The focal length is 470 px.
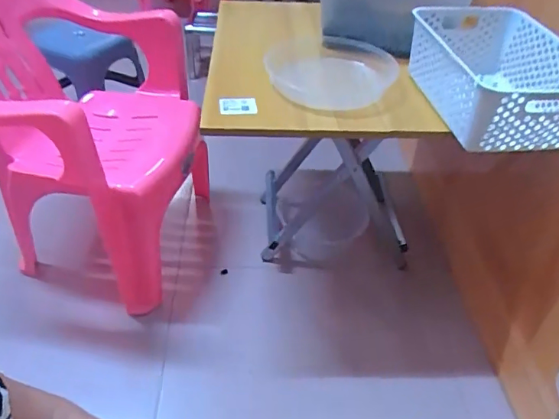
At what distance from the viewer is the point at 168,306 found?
3.756ft

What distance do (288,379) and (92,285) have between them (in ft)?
1.761

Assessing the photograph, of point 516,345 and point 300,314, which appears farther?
point 300,314

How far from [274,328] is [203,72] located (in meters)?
1.457

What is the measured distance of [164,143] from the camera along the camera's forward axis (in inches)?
43.41

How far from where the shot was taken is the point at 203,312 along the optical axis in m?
1.118

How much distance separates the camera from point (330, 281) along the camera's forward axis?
1.180 metres

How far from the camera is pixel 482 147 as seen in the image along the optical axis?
0.698 m

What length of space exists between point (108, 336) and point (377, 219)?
68.8 cm

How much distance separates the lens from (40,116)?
2.516ft

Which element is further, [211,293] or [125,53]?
[125,53]

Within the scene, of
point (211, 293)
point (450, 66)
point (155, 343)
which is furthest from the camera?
point (211, 293)

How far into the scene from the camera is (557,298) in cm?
82.0

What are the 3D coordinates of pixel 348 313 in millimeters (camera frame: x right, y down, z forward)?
(160, 245, 1112)

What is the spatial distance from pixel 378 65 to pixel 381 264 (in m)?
0.496

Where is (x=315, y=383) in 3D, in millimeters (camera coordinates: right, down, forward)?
(73, 362, 984)

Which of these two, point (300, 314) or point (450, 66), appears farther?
point (300, 314)

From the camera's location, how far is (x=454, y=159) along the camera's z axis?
1.377 meters

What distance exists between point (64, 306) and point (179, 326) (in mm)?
281

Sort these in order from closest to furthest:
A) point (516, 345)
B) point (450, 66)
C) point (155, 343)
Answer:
point (450, 66) < point (516, 345) < point (155, 343)

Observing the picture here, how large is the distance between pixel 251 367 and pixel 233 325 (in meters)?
0.110

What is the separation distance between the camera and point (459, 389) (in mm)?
946

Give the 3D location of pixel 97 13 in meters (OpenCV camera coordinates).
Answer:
(-0.465, -0.499, 1.193)
